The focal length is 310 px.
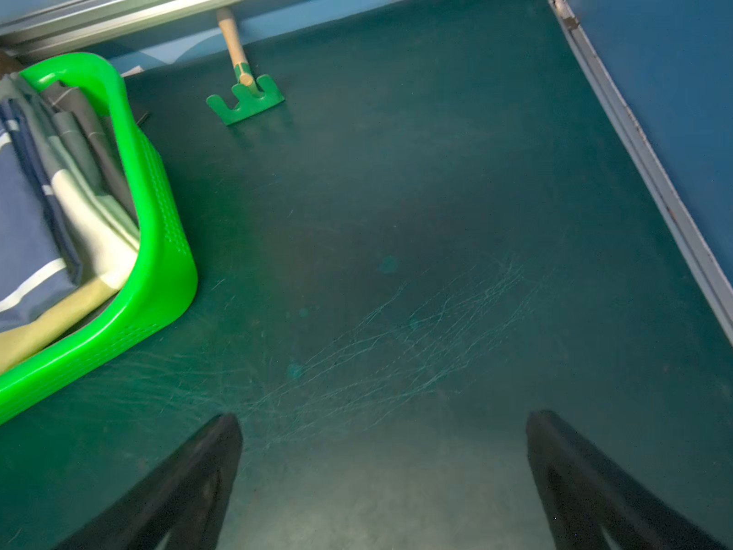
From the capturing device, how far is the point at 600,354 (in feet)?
0.779

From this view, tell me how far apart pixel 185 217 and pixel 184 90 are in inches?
6.81

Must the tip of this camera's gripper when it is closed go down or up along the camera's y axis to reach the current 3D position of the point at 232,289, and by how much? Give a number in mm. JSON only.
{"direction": "up", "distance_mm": 35}

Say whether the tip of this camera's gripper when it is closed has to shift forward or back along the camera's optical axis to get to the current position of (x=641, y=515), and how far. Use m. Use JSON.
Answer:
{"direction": "back", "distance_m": 0.037}

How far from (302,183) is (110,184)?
171 mm

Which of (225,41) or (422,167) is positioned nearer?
(422,167)

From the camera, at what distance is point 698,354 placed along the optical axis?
0.745 ft

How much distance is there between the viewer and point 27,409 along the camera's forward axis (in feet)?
0.966

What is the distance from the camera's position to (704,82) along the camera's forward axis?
24.1cm

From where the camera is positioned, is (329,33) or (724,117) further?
(329,33)

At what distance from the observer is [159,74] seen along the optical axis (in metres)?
0.404

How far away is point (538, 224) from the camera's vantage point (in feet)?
0.892

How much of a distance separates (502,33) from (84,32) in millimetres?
487

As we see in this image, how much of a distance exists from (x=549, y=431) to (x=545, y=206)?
24.0 cm

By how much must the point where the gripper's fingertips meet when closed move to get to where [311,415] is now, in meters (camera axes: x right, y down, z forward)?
(-0.048, 0.059, 0.160)

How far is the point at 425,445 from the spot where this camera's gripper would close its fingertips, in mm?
165

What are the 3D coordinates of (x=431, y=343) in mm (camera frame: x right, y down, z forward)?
(55, 53, 258)

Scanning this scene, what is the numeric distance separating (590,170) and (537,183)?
50 mm

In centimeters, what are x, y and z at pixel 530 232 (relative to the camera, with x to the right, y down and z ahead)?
(14.7, -3.6, 27.1)

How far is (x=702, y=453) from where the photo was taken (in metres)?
0.212

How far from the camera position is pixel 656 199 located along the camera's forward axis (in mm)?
262

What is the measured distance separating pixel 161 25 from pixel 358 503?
52.6 centimetres

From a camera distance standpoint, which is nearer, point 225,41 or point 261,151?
point 261,151

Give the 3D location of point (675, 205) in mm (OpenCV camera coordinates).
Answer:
(271, -57, 260)

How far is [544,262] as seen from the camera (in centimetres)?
26.3
